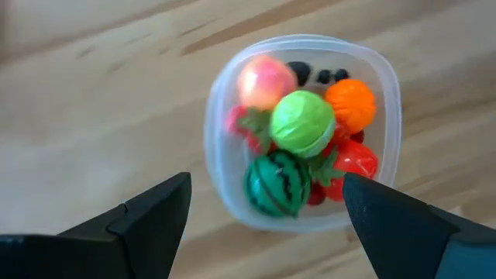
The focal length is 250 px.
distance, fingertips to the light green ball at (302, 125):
9cm
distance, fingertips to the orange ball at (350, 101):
14cm
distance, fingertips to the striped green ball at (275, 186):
10cm
